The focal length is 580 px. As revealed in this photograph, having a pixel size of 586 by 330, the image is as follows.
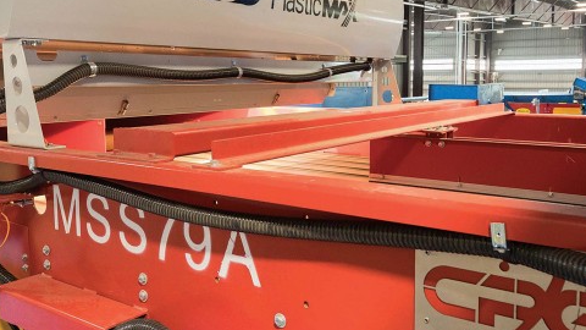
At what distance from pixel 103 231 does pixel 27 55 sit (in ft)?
2.02

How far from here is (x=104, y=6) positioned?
198 centimetres

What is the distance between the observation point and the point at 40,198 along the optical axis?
6.88ft

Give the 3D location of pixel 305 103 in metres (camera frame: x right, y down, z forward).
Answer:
(0.07, -0.36, 3.42)

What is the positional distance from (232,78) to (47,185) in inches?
38.6

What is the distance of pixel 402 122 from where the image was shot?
203 cm

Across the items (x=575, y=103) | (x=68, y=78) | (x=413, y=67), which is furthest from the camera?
(x=413, y=67)

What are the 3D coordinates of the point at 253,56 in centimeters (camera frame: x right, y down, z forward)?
(-19, -52, 281)

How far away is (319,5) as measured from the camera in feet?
9.73

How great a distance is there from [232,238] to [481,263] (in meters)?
0.68

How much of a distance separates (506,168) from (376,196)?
48 cm

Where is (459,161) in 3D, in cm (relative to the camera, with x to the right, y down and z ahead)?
(43, -1, 151)

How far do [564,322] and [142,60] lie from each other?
1811 millimetres

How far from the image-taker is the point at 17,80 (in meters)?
1.87

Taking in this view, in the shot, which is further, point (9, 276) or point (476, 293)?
point (9, 276)

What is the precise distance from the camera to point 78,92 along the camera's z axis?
7.04ft

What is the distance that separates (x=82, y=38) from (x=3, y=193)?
60cm

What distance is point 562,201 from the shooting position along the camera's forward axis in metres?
1.28

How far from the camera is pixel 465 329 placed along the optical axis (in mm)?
1188

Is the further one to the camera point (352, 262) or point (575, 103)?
point (575, 103)

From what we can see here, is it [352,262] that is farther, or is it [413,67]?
[413,67]

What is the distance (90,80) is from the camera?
2094 mm

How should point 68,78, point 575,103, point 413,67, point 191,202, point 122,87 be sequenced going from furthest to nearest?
point 413,67, point 575,103, point 122,87, point 68,78, point 191,202
